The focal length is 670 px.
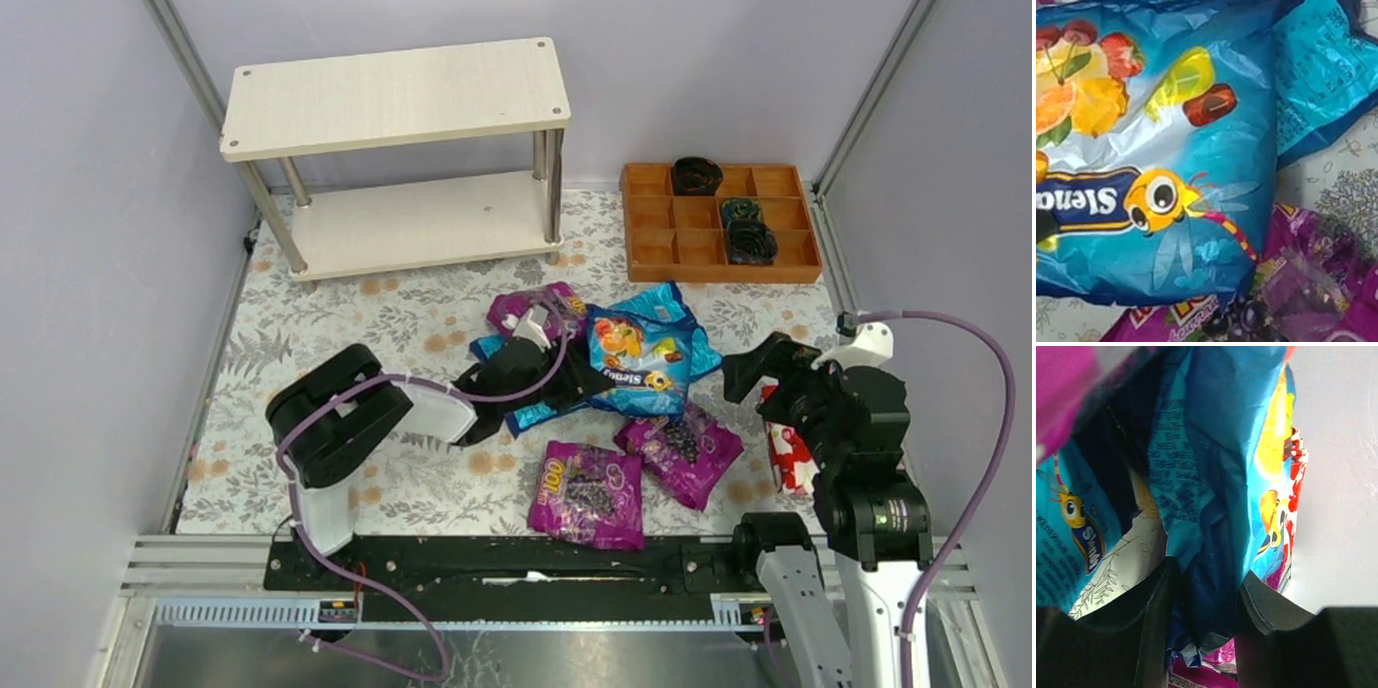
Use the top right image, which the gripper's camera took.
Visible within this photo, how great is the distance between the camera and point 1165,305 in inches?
13.88

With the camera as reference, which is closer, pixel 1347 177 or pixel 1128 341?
pixel 1128 341

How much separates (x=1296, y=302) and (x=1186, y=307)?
0.187 ft

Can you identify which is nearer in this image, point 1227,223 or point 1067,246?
point 1227,223

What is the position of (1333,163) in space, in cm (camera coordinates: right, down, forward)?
(7.5, -0.5, 40.1)

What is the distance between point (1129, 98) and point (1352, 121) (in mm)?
128

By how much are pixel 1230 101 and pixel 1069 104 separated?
0.291ft

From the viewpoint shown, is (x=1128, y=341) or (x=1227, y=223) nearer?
(x=1227, y=223)

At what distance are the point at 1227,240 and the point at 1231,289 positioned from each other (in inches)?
0.97

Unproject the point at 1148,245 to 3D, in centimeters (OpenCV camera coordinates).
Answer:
(-3.0, 3.7, 33.8)

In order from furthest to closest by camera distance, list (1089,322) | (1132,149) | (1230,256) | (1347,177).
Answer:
(1089,322), (1347,177), (1132,149), (1230,256)

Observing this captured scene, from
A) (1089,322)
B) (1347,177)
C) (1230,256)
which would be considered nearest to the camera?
(1230,256)

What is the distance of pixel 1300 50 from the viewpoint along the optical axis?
38.7 cm

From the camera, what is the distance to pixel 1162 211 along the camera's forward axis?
1.110 ft

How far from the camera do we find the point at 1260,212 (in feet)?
1.109

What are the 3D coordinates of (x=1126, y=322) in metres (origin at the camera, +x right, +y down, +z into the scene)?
(-0.043, 0.081, 0.360)

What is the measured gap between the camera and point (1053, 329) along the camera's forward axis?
1.465ft

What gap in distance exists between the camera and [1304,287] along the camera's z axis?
343 mm

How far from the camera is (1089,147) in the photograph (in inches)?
14.06

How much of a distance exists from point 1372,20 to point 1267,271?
0.177 m

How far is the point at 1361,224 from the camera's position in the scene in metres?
0.387

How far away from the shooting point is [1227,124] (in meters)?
0.342

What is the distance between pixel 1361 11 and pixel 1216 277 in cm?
20.1
